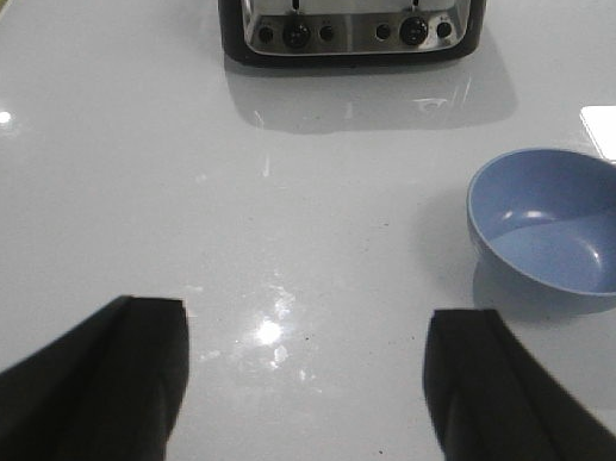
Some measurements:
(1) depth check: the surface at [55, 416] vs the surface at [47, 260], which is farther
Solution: Looks like the surface at [47, 260].
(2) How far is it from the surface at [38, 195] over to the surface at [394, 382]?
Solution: 12.9 inches or so.
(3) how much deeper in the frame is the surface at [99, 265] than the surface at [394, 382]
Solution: Close to 2.6 inches.
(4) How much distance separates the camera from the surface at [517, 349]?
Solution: The surface at [517, 349] sits about 3.9 inches away.
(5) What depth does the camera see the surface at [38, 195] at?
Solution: 19.4 inches.
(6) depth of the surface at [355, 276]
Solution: Around 17.0 inches.
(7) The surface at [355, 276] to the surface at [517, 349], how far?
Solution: Roughly 13.2 inches.
